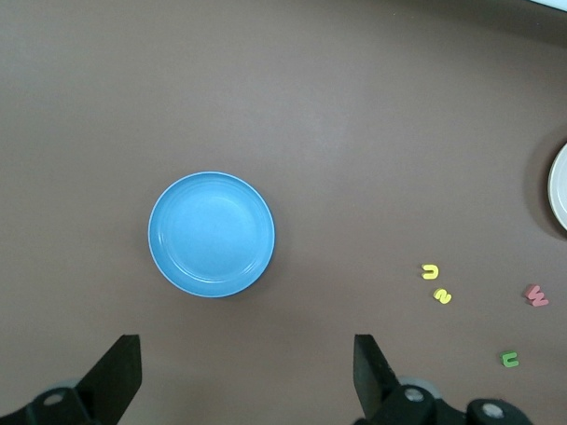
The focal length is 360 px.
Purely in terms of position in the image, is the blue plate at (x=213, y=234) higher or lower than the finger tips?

higher

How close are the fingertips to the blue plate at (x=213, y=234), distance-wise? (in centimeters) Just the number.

42.7

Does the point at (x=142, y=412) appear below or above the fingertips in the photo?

below

